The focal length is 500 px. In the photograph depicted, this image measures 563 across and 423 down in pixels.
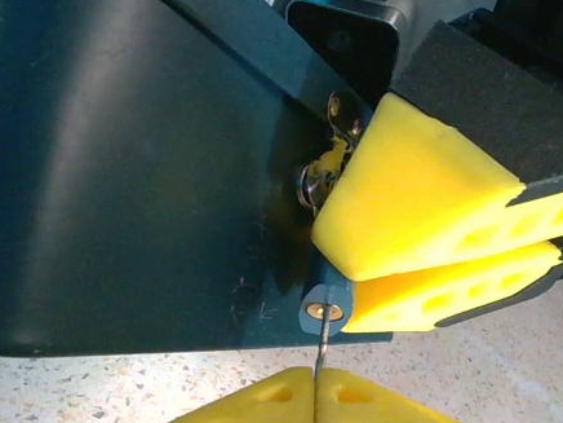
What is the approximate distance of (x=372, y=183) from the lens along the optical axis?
102 mm

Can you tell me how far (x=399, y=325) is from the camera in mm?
127

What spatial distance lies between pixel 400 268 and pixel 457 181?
0.021m

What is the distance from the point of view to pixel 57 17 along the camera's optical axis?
6.5cm

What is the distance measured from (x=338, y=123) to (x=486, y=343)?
1.026ft

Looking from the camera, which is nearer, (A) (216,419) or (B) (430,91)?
(A) (216,419)

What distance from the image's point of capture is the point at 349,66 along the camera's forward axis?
18.2 centimetres

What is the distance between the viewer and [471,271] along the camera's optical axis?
0.118 meters

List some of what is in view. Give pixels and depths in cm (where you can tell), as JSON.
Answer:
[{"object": "padlock", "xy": [328, 299], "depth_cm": 10.4}, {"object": "dark painted tin", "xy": [89, 136]}, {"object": "key", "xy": [323, 336]}, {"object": "shackle", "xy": [320, 177], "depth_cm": 12.3}]

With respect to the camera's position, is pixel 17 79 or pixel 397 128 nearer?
pixel 17 79

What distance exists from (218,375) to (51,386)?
7.3 cm

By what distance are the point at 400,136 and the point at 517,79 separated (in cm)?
3.3

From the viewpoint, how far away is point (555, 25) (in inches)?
4.81

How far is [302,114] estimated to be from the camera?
115 mm

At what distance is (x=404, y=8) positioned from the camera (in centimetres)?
16.8

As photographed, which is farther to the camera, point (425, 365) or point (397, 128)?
point (425, 365)

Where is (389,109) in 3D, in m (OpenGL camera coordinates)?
(0.023, 0.022, -0.106)

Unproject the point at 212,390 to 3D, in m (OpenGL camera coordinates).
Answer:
(-0.031, -0.082, -0.232)
